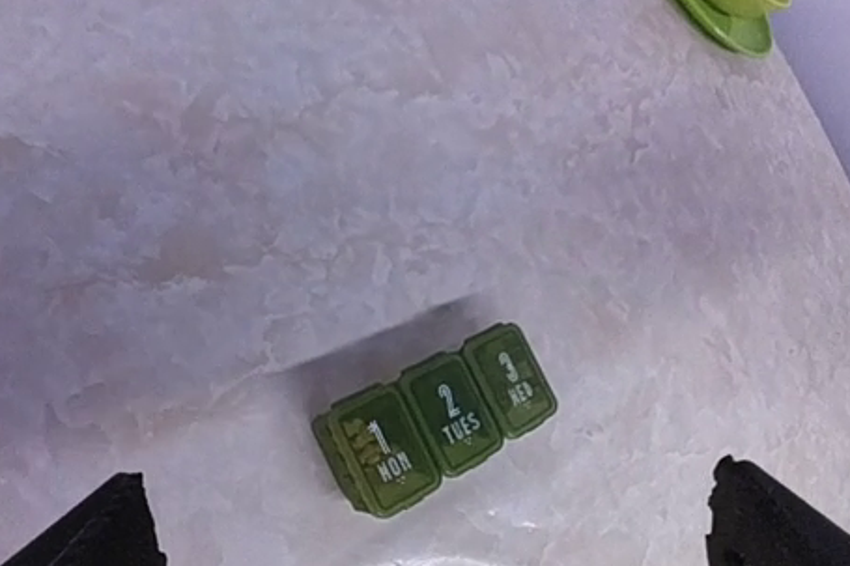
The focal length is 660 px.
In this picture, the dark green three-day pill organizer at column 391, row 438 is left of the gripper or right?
Left, that's it.
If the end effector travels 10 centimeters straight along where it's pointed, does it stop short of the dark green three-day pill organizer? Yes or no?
No
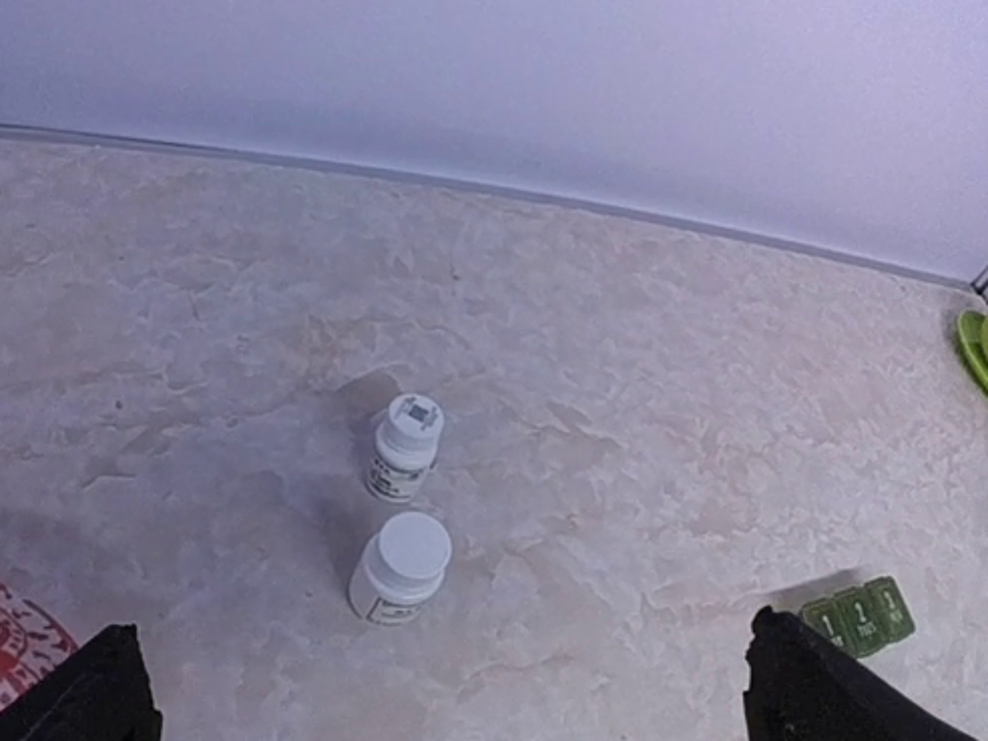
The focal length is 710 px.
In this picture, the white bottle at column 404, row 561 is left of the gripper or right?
Left, that's it.
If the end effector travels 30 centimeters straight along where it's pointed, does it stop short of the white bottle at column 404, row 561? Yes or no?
No
